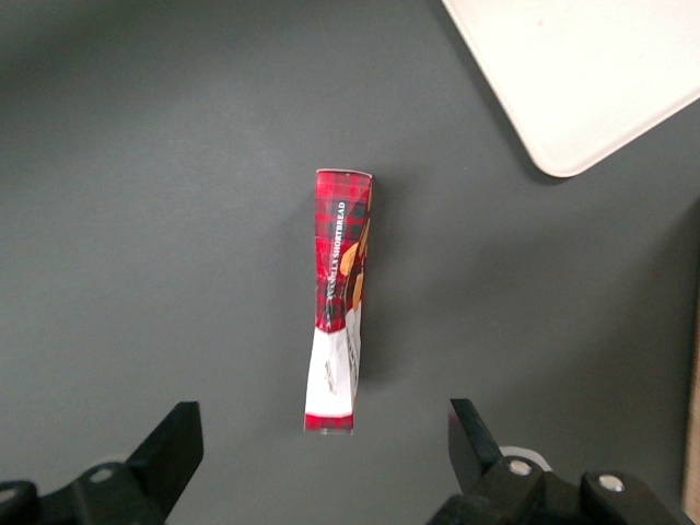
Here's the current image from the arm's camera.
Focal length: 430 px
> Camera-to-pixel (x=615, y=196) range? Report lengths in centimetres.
41.3
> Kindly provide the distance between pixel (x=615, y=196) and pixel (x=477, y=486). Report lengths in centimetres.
40.7
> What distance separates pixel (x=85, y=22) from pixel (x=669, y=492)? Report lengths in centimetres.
76.7
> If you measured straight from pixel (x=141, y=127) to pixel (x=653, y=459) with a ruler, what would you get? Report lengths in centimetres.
63.8
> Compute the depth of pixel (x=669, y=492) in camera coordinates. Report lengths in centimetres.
47.3
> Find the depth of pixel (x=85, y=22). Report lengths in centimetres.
38.4
